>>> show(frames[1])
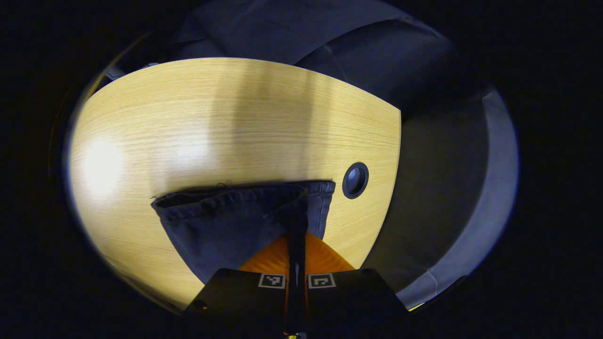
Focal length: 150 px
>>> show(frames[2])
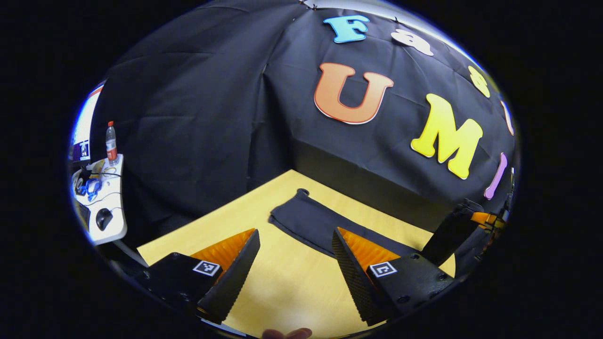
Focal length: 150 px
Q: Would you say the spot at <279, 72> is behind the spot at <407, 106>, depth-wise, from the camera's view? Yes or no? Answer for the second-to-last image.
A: No
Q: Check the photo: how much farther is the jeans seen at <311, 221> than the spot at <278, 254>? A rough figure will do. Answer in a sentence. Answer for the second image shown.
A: I'd say 13 centimetres.
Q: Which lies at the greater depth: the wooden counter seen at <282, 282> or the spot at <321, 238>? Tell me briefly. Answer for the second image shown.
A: The spot at <321, 238>, I'd say.
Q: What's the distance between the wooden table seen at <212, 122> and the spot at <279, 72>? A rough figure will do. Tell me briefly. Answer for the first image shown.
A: Around 9 centimetres, point to point.
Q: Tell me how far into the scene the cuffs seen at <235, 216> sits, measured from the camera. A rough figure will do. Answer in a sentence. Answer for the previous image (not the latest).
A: The cuffs seen at <235, 216> sit about 13 centimetres away.
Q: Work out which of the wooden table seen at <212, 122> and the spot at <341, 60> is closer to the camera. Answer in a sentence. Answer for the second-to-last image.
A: The closer one is the wooden table seen at <212, 122>.
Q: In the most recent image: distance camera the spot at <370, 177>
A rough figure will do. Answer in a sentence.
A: That's 56 centimetres.
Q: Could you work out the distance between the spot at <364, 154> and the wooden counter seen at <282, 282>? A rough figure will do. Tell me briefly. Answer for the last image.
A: Just about 54 centimetres.
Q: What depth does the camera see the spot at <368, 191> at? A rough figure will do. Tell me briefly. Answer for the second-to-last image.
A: 24 centimetres, roughly.
